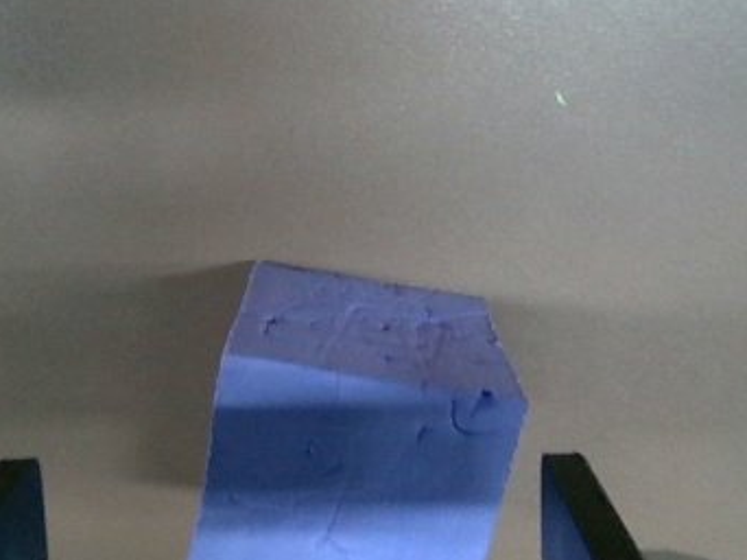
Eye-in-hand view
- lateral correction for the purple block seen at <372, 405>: right
